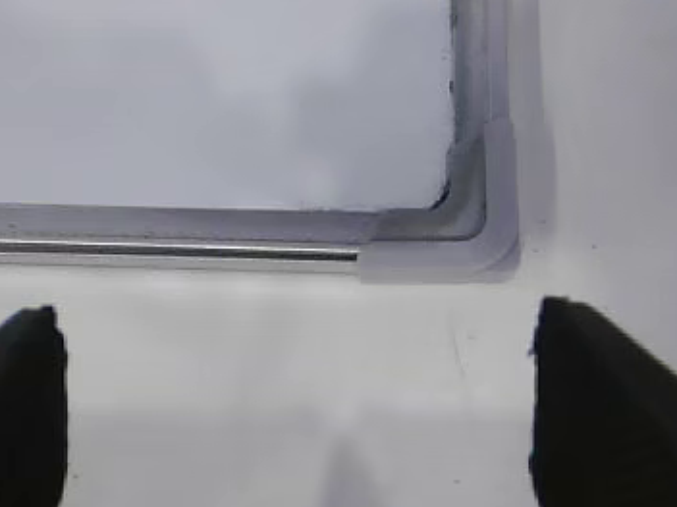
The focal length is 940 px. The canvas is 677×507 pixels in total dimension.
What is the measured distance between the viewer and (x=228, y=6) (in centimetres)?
31.5

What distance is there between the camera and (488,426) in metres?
0.282

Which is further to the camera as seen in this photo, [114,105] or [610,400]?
[114,105]

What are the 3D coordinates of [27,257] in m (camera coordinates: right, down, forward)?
(-0.097, 0.001, 0.294)

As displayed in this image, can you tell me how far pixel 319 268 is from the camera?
0.287 meters

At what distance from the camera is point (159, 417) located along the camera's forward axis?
28.8cm

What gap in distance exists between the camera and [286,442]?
11.17 inches

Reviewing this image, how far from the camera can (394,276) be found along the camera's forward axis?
28.3 cm

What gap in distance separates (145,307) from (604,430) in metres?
0.213

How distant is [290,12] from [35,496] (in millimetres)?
231

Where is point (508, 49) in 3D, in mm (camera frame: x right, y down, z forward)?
(56, -68, 310)

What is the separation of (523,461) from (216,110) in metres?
0.142

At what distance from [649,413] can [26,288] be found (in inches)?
9.55

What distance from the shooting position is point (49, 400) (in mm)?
113

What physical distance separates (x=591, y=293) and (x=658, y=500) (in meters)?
0.205

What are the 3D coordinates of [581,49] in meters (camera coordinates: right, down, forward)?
(0.079, -0.067, 0.309)

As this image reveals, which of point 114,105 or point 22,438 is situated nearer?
point 22,438

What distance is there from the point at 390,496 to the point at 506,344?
2.18 inches

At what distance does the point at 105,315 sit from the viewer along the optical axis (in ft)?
0.970

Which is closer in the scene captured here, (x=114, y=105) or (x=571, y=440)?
(x=571, y=440)

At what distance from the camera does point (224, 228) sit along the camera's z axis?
0.287 meters
